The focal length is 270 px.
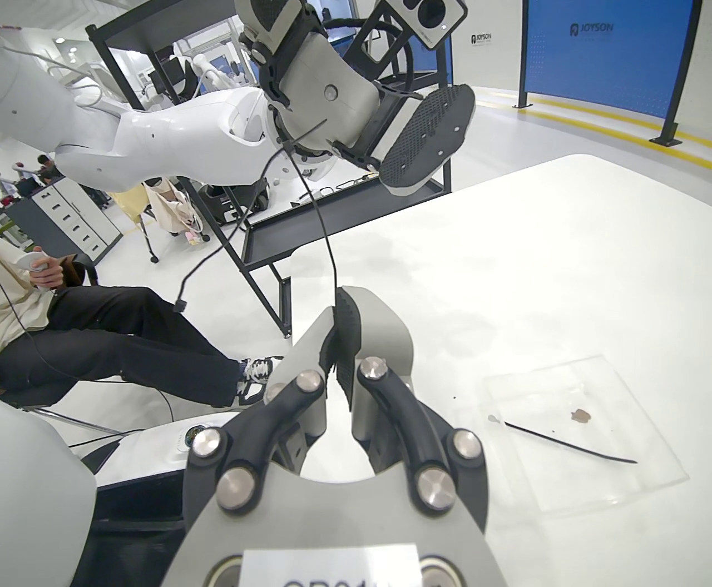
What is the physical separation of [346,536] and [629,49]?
2218mm

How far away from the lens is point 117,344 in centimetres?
67.2

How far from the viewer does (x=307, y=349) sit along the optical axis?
9.8 cm

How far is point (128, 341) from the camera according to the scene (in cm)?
69.1

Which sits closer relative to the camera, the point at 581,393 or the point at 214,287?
the point at 581,393

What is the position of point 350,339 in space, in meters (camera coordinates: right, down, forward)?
(0.000, 0.022, 0.098)

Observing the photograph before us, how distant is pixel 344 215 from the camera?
0.974 meters

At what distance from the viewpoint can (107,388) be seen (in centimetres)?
113.7

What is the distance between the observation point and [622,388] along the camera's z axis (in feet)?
0.694

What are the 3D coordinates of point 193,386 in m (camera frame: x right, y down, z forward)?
(-0.446, 0.312, 0.776)

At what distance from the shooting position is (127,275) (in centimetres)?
193.7

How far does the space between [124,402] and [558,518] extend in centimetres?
141.0

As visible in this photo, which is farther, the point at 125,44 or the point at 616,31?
the point at 616,31

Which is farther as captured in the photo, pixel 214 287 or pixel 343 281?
pixel 214 287

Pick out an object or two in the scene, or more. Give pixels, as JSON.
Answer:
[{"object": "clear sheet", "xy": [613, 400]}]

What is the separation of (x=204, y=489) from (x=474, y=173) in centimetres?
185.9

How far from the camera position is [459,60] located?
7.788 ft
